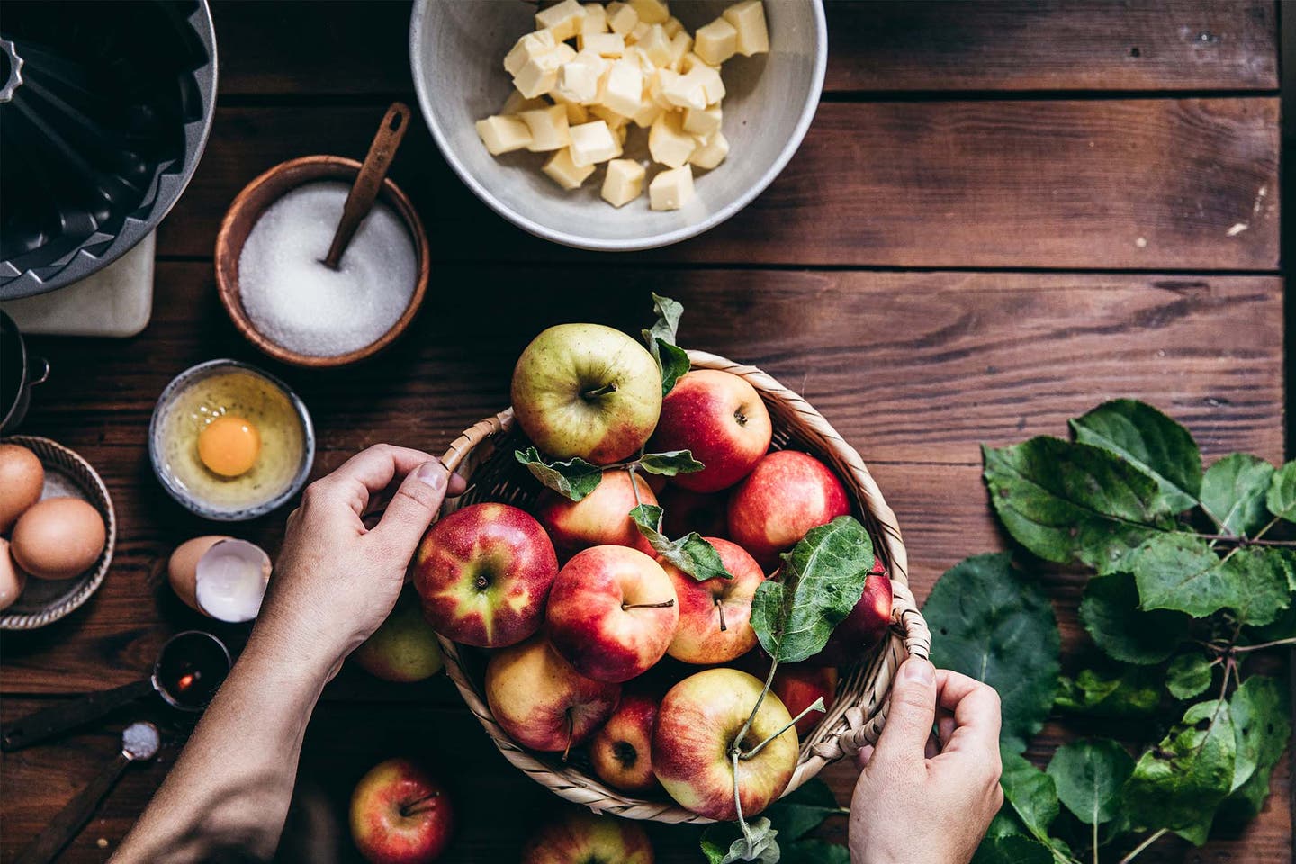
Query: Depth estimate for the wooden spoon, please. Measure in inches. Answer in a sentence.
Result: It's roughly 31.5 in from the lens.
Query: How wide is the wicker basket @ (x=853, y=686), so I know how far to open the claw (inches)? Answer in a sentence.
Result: I'd say 10.8 in.
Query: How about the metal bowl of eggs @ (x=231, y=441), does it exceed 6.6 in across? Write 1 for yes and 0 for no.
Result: 0
